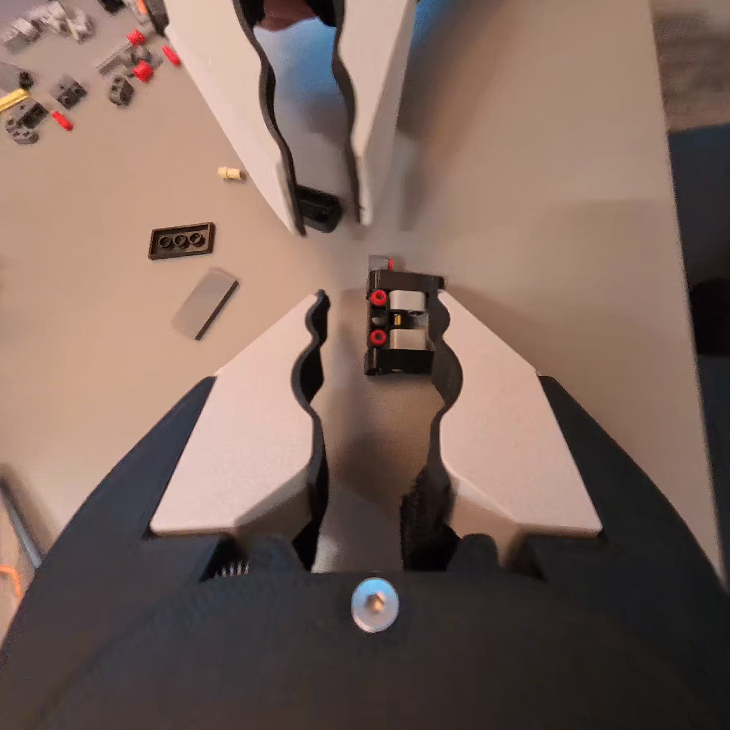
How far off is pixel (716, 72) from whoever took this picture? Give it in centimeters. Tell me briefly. In this image, the depth of pixel (716, 72) is roughly 90.7 centimeters.
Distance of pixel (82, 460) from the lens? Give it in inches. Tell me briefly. Measured from the camera, pixel (82, 460) is 6.9 inches away.
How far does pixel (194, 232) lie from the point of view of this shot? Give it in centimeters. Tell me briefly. Pixel (194, 232) has a depth from the camera of 18.7 centimeters.
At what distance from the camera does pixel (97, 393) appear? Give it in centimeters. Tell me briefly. Seen from the camera, pixel (97, 393) lies at a depth of 18.0 centimeters.
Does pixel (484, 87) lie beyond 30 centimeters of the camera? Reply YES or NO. NO.
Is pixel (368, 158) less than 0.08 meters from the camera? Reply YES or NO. NO.
